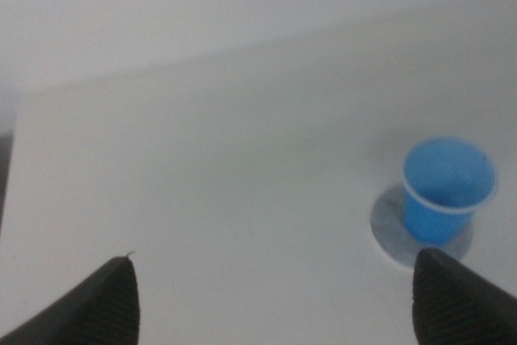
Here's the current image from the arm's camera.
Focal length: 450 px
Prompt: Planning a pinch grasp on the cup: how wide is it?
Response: 8.6 cm

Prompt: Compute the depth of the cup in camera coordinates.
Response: 38.4 cm

